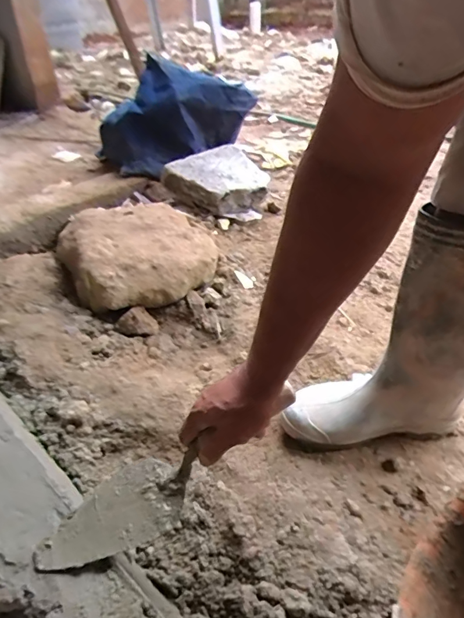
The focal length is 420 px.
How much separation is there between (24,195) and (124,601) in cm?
110.9

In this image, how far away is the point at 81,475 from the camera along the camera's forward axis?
0.598 meters

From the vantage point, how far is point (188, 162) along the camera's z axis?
1.106 m

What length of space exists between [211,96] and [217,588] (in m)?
1.149

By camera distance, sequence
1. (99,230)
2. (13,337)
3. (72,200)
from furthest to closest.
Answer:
(72,200) → (99,230) → (13,337)

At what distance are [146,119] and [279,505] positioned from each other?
3.416ft

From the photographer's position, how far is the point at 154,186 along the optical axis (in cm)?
119.8

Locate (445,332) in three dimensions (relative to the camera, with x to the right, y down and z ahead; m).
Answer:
(0.264, 0.029, 0.522)

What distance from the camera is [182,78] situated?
1.140 m

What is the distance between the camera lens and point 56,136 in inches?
61.38

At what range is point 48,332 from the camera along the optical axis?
31.04 inches

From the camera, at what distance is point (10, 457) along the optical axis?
0.533 m

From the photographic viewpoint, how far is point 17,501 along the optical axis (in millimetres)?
492

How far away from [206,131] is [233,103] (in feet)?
0.356

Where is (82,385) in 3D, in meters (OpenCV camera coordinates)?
(-0.252, 0.130, 0.714)

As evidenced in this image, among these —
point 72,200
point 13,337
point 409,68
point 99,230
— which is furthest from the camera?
point 72,200

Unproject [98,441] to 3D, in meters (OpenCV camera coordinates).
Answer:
(-0.205, 0.203, 0.650)

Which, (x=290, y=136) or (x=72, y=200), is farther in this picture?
(x=290, y=136)

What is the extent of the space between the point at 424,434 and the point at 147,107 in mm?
1064

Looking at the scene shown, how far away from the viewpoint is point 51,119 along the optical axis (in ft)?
5.391

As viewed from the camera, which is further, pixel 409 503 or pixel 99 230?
pixel 99 230

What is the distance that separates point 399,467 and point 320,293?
38.1 centimetres
